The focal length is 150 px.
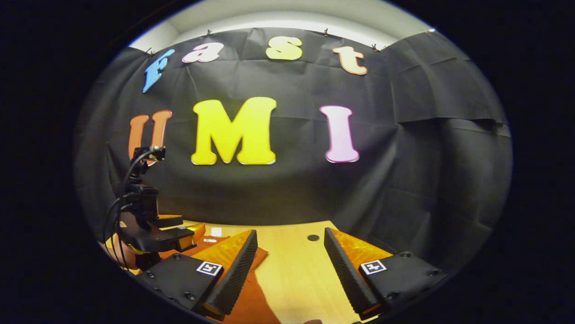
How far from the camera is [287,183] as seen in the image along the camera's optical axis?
1.996 feet

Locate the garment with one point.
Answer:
[249,301]

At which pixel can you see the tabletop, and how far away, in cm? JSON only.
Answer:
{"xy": [313, 237], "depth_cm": 55.5}

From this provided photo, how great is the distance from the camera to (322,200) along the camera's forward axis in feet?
2.192

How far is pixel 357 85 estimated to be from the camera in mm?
642

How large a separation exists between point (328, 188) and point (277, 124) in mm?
398

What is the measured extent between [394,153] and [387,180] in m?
0.174

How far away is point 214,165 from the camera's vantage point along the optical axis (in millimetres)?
545

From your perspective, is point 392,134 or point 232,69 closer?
point 232,69

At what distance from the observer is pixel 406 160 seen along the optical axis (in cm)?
59.0

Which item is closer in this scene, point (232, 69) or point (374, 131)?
point (232, 69)

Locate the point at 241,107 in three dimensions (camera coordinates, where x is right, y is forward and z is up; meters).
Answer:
(-0.188, 0.549, 0.254)

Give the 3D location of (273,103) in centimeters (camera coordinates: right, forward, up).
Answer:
(-5.8, 57.1, 27.8)

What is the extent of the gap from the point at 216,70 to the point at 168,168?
1.851 feet

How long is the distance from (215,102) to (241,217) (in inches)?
23.33

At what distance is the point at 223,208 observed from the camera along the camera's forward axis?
0.590 m

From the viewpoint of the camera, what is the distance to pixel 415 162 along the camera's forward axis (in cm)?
53.1

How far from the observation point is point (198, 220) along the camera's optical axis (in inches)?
23.28

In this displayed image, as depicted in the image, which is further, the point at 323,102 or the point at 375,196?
the point at 375,196
